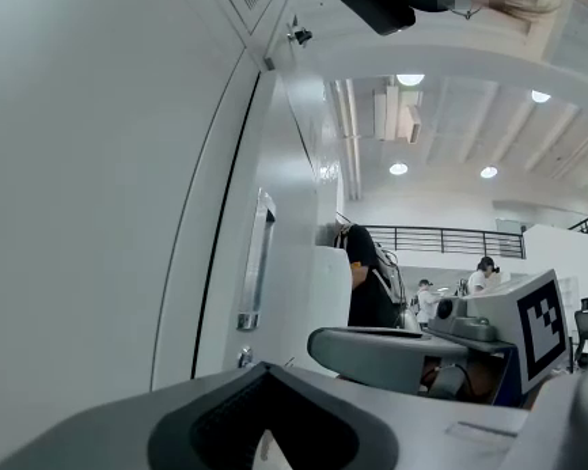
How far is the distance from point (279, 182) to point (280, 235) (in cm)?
6.3

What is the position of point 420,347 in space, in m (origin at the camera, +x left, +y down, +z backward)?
(-0.075, 0.061, -0.099)

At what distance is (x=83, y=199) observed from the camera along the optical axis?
55mm

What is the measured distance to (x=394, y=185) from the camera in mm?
5773

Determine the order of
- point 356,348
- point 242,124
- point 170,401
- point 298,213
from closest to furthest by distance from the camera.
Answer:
point 170,401 → point 356,348 → point 242,124 → point 298,213

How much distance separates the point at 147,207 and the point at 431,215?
6.460m

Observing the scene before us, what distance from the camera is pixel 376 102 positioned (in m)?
3.964

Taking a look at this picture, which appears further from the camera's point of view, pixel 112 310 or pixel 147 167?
pixel 147 167

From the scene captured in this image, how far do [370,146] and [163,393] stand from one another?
580.3cm

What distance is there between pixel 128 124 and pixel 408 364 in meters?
0.189

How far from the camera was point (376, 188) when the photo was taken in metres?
5.957

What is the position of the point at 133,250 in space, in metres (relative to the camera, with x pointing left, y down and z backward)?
(0.072, 0.005, -0.076)

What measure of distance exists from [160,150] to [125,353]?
10.2 centimetres

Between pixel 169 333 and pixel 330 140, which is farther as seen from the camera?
pixel 330 140

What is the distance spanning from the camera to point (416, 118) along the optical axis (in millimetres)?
3922

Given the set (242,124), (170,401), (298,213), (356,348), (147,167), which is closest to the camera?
(170,401)

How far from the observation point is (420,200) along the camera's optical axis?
539.4cm

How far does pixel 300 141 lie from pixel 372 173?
6.238 metres

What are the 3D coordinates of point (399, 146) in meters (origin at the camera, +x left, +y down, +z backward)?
(-2.650, -2.259, -4.855)

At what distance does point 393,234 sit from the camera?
18.053 feet

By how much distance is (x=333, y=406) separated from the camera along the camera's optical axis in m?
0.055

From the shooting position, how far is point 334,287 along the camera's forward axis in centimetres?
44.5

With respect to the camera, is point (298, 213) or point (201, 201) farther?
point (298, 213)
